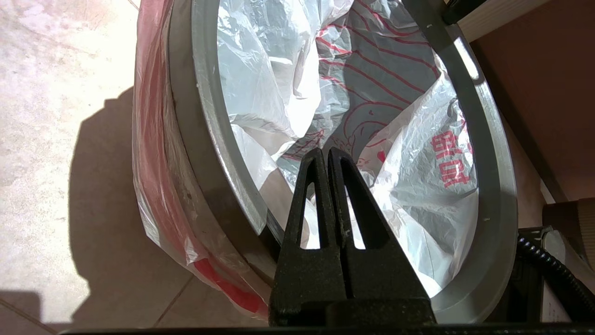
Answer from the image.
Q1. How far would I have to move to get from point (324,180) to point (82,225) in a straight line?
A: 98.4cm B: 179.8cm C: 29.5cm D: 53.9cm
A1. C: 29.5cm

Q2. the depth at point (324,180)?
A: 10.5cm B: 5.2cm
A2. A: 10.5cm

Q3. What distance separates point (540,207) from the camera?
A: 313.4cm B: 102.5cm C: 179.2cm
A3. B: 102.5cm

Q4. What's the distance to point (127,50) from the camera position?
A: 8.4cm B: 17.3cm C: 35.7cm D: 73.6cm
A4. C: 35.7cm

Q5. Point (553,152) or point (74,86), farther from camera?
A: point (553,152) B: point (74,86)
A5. A: point (553,152)

